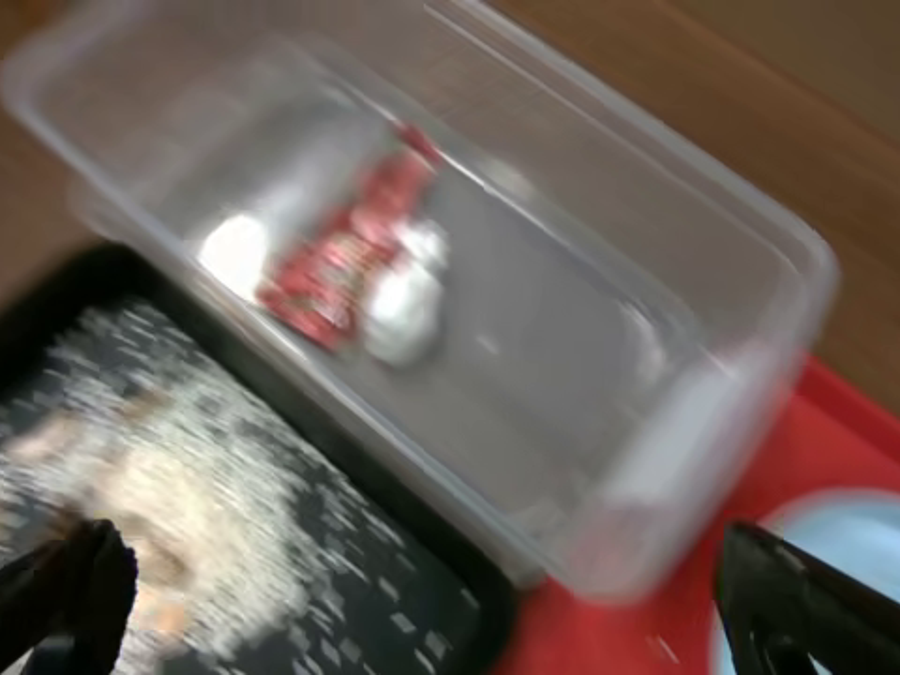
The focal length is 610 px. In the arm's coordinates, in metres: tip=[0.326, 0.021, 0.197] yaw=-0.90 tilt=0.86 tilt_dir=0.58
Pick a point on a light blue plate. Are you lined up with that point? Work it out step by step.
Light blue plate: pixel (880, 535)
Where the gripper would land if lowered straight down: (376, 581)
Error right in the image ≈ 0.257 m
Error up in the image ≈ 0.025 m
Image right, in the arm's axes = (cos(yaw), sin(yaw)) = (cos(-0.90), sin(-0.90)) = (0.622, -0.783)
Image up, in the arm's axes = (-sin(yaw), cos(yaw)) = (0.783, 0.622)
Move = error right × image right + error up × image up = 0.257 × (0.622, -0.783) + 0.025 × (0.783, 0.622) = (0.179, -0.186) m
New position = tip + move = (0.326, 0.021) + (0.179, -0.186) = (0.505, -0.165) m
Distance to move = √(0.179² + (-0.186)²) = 0.258 m
Lined up (within 0.02 m)? 0.258 ≥ 0.02, so no
